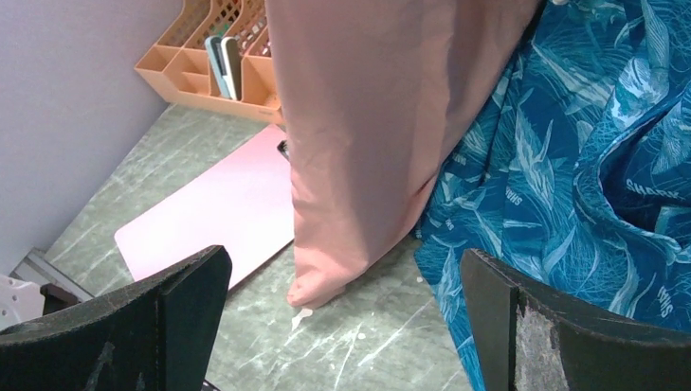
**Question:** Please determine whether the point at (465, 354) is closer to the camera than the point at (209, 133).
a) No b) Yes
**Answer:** b)

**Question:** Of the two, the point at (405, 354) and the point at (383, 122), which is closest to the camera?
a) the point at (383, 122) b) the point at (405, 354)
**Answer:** a)

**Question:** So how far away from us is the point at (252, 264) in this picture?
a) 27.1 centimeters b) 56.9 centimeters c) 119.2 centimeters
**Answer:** b)

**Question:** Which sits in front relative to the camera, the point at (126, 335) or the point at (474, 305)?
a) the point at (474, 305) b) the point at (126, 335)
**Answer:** b)

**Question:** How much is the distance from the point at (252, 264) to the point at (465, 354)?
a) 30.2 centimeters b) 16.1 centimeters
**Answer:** a)

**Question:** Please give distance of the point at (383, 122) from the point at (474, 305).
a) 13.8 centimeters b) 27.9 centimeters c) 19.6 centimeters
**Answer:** b)

